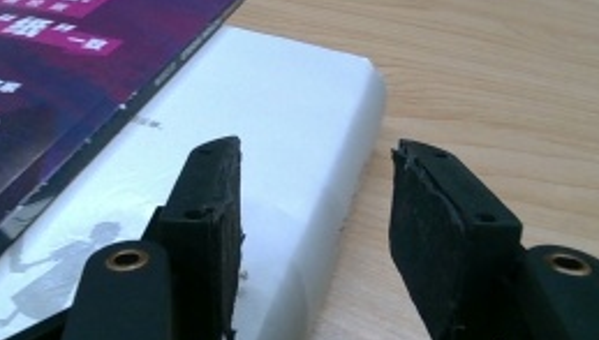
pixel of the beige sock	Not in the image.
more distant: the spot at (x=475, y=58) or the spot at (x=329, y=200)	The spot at (x=475, y=58).
Euclidean the spot at (x=19, y=35)–the spot at (x=401, y=248)	14.4 centimeters.
white book (x, y)	(x=274, y=188)
